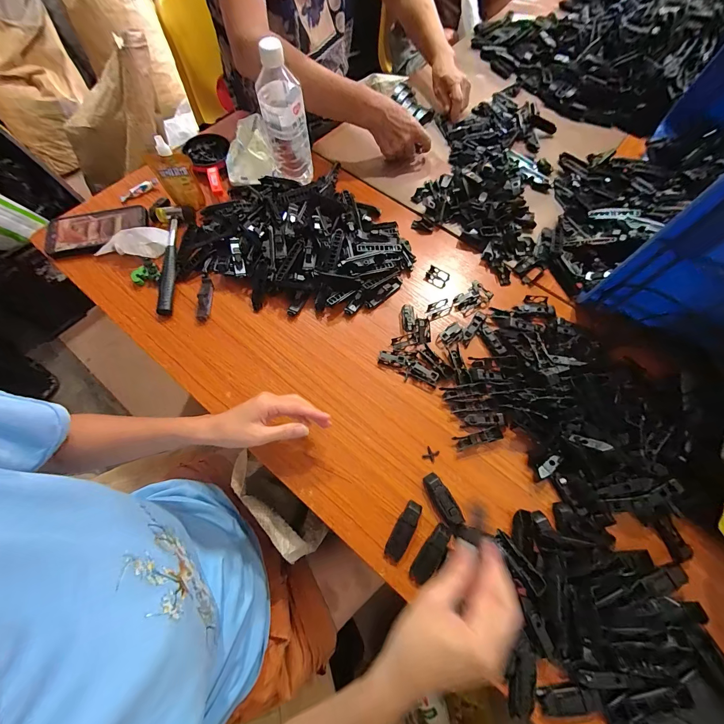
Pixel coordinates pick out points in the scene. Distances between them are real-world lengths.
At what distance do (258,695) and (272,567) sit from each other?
0.148 meters

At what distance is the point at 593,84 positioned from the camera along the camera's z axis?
0.734 m

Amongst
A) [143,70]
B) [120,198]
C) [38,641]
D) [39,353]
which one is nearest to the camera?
[38,641]

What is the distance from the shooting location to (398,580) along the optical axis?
0.368 meters

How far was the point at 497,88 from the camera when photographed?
2.530ft

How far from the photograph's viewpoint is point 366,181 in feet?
2.098

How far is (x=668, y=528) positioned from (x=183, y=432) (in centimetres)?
59.8

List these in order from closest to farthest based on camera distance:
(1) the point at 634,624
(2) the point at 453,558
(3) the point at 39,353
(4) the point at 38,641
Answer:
(4) the point at 38,641
(2) the point at 453,558
(1) the point at 634,624
(3) the point at 39,353

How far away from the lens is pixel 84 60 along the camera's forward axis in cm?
168.4

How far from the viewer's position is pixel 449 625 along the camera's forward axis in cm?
24.8

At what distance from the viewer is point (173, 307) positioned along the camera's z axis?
513 mm

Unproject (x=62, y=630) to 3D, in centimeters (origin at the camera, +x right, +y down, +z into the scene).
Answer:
(-18.5, 16.6, 19.5)

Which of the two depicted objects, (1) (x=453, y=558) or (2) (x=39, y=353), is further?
(2) (x=39, y=353)

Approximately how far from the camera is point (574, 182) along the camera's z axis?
63.4 centimetres

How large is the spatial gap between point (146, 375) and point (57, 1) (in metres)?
1.804

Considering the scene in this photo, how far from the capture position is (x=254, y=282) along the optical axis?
0.525m

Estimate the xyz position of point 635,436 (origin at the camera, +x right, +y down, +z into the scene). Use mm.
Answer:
(348, 94, 403)

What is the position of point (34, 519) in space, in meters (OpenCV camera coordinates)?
(-0.233, 0.112, 0.225)

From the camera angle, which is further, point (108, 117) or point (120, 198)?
point (108, 117)

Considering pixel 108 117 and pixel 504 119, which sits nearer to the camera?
pixel 504 119

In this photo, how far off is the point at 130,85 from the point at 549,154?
4.226 feet

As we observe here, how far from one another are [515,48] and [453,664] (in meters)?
1.219

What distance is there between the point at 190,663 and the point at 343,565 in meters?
0.284
